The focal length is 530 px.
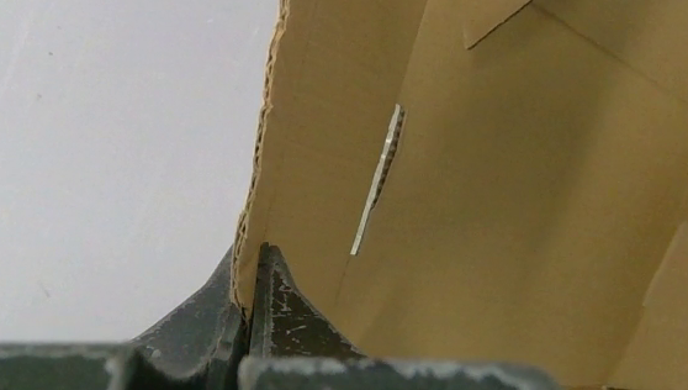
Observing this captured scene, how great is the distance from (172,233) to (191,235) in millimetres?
24

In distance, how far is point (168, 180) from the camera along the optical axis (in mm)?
531

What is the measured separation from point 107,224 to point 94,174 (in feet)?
0.179

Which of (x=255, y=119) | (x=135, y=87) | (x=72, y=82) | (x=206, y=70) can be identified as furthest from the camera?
(x=255, y=119)

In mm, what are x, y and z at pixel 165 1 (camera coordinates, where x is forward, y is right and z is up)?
(464, -161, 175)

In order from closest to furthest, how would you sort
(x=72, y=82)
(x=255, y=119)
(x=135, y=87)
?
1. (x=72, y=82)
2. (x=135, y=87)
3. (x=255, y=119)

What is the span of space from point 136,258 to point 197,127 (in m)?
0.152

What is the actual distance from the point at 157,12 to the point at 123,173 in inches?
6.05

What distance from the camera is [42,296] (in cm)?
48.2

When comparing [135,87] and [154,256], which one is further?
[154,256]

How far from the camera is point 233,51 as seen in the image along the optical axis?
52.9 cm

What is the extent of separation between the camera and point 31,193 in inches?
17.41

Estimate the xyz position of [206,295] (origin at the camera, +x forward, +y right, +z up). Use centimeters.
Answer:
(10.0, -2.6, -1.9)

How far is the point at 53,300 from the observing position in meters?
0.491

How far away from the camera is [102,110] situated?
46.0cm

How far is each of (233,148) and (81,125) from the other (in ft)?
0.542

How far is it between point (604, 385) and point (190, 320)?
1.068 feet

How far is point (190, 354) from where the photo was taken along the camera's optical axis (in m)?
0.073

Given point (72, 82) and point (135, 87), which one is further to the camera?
point (135, 87)

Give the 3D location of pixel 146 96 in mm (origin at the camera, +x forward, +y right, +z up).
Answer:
(483, -187, 93)

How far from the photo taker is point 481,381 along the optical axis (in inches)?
1.35

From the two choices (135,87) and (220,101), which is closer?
(135,87)

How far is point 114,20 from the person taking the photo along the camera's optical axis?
44.0 cm
